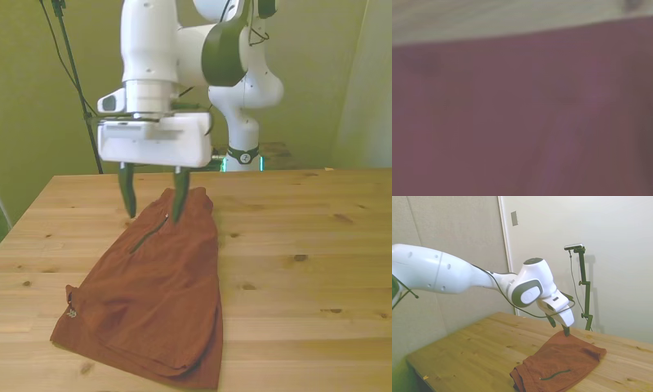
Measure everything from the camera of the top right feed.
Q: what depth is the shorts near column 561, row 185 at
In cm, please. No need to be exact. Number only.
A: 31
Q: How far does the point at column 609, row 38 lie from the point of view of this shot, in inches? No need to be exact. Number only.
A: 14
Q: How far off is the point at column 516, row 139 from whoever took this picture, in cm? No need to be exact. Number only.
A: 32
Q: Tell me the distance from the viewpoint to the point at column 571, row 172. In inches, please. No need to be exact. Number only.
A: 12
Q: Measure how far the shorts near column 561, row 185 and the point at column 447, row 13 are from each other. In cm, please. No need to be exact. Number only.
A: 14
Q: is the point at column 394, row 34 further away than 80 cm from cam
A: No
